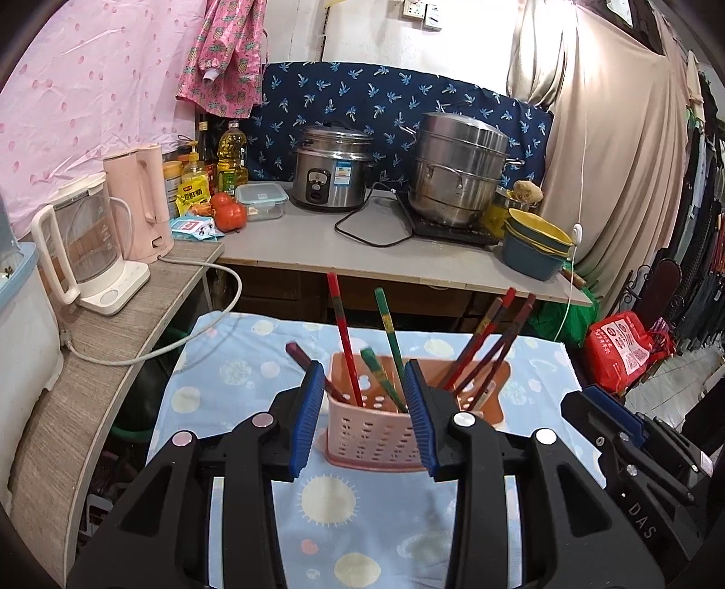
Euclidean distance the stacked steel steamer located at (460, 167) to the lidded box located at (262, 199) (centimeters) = 54.5
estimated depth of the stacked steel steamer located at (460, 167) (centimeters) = 65.8
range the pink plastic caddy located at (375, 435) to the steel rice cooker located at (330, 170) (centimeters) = 71.1
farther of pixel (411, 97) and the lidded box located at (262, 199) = pixel (411, 97)
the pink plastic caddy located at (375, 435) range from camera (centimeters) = 23.5
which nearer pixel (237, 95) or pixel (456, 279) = pixel (456, 279)
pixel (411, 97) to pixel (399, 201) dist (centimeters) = 41.8
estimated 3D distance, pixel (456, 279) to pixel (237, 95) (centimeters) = 96.0
